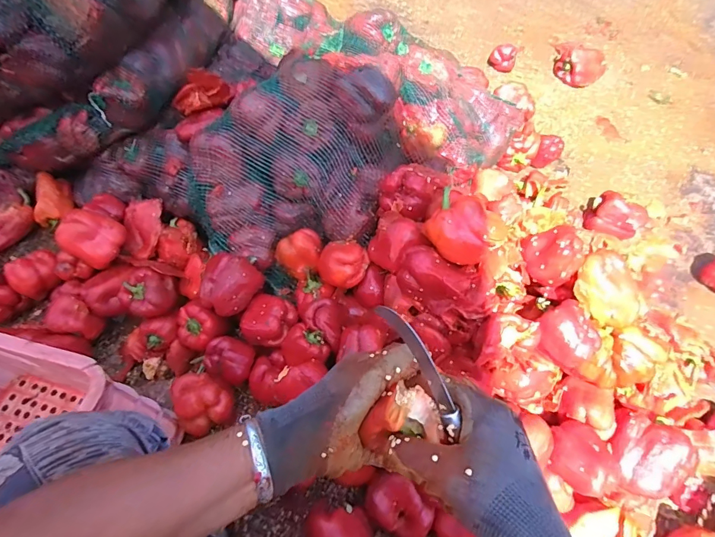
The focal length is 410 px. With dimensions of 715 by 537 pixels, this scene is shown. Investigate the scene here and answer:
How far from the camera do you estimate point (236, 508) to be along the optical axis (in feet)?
0.94

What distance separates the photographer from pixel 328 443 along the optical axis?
0.30 meters

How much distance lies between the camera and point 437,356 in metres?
0.61

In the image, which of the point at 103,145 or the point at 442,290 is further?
the point at 103,145

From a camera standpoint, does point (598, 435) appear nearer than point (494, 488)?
No

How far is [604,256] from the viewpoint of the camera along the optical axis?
0.60m

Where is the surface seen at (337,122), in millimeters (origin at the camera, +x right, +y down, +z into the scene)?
(-35, -259, 736)

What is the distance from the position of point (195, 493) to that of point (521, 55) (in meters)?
1.46

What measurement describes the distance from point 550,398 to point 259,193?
0.60 m

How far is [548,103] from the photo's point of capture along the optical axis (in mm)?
1187

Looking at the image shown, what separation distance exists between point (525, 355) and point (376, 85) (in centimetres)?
47.5

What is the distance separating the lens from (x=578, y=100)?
1198mm

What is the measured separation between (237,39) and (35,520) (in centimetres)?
105.1

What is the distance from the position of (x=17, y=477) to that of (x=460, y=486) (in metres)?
0.30

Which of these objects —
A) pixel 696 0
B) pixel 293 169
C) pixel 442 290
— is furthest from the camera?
pixel 696 0

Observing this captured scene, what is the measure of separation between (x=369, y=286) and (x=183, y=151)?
44.3 centimetres

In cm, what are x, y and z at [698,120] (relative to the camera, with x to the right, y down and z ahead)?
(96.1, -41.6, 117.0)

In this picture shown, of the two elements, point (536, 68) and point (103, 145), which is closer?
point (103, 145)

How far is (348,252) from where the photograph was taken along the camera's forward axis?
0.70 m

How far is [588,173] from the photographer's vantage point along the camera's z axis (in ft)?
3.42

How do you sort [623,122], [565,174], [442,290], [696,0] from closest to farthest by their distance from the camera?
[442,290] < [565,174] < [623,122] < [696,0]

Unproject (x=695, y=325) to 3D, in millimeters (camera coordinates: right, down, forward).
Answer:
(696, 117, 854)

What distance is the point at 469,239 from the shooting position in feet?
1.89
